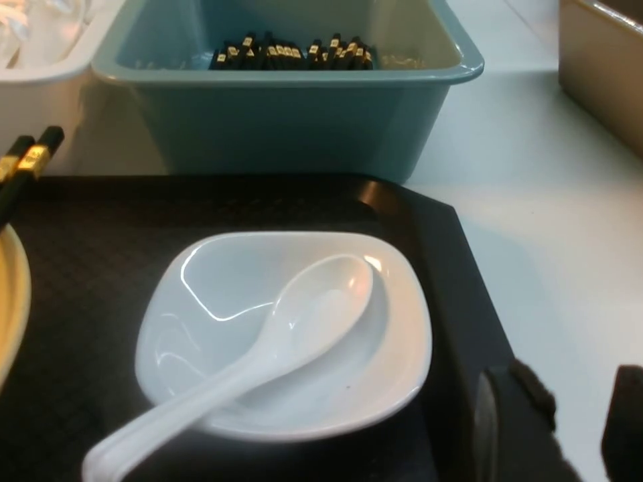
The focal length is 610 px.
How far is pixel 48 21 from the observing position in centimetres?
41.9

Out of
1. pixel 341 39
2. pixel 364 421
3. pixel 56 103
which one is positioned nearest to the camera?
pixel 364 421

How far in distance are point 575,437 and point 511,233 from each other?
150 millimetres

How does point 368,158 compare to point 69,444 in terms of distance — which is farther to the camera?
point 368,158

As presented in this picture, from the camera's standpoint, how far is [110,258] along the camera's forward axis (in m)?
0.342

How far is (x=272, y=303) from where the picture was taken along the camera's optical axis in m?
0.294

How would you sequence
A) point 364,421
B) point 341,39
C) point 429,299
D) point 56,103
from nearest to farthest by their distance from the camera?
point 364,421
point 429,299
point 56,103
point 341,39

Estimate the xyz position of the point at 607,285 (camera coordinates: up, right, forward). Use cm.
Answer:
(-2.5, 16.3, 34.1)

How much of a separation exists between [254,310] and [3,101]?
19.3cm

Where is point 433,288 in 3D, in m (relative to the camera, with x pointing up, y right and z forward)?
(-0.022, 0.052, 0.279)

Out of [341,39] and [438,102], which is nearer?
[438,102]

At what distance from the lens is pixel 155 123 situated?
0.371 m

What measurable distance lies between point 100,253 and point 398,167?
197 millimetres

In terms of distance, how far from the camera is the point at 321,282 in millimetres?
289

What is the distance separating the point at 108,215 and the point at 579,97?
1.290ft

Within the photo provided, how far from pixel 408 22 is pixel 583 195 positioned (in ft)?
0.685

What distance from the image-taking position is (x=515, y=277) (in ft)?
1.138

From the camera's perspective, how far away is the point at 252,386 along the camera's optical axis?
0.792 feet

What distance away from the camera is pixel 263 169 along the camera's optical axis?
1.329 feet

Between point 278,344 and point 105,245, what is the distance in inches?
5.57

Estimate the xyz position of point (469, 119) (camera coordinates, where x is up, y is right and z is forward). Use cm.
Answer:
(10.1, 12.4, 50.4)

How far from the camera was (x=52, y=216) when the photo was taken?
371 millimetres
